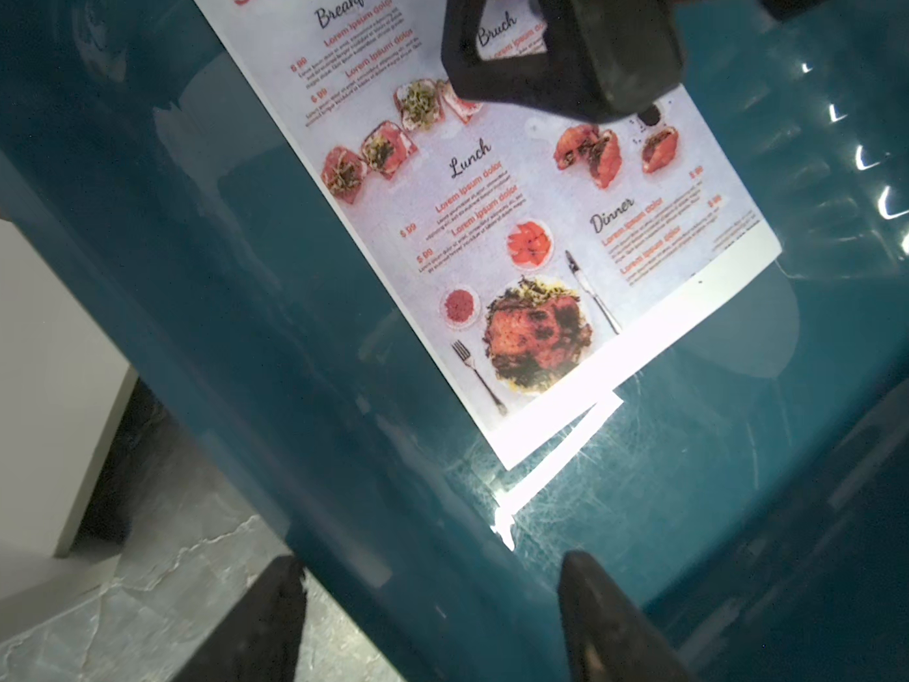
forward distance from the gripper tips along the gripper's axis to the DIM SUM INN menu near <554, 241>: 0.097 m
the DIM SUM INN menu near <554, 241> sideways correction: Right: 0.049 m
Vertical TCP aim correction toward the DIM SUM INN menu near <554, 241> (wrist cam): Up
